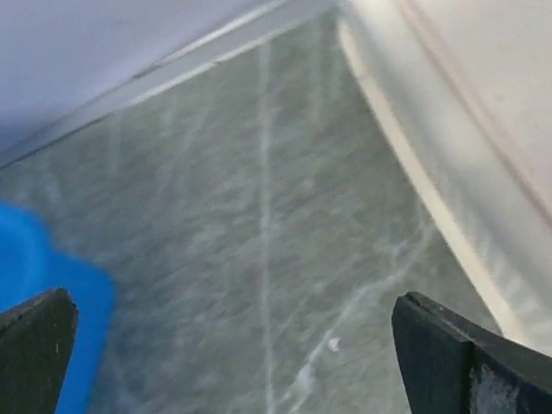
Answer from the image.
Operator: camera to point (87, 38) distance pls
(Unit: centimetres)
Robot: 44.1 centimetres
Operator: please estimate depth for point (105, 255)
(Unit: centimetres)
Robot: 47.0 centimetres
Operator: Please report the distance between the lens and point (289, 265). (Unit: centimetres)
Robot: 41.0 centimetres
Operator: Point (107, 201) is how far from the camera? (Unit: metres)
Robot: 0.482 metres
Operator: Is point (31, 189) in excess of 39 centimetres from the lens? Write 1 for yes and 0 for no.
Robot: 1
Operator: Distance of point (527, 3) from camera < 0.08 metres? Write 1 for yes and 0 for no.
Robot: 0
